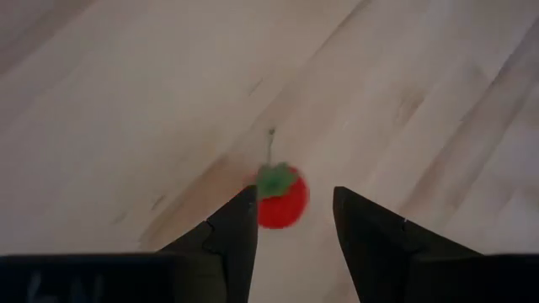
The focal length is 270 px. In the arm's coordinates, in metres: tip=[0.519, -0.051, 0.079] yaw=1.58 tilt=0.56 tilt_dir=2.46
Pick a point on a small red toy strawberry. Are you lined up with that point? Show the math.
Small red toy strawberry: pixel (281, 185)
Spot straight below the gripper: (244, 190)
Offset right in the image ≈ 0.013 m
Offset up in the image ≈ 0.004 m
Image right, in the arm's axes = (cos(yaw), sin(yaw)) = (cos(1.58), sin(1.58)) = (-0.009, 1.000)
Image up, in the arm's axes = (-sin(yaw), cos(yaw)) = (-1.000, -0.009)
Move = offset right * image right + offset up * image up = 0.013 * (-0.009, 1.000) + 0.004 * (-1.000, -0.009) = (-0.004, 0.013) m
Goal = tip + move = (0.519, -0.051) + (-0.004, 0.013) = (0.515, -0.038) m
Distance to move = sqrt((-0.004)^2 + 0.013^2) = 0.014 m
Lined up (within 0.02 m)? 0.014 < 0.02, so yes
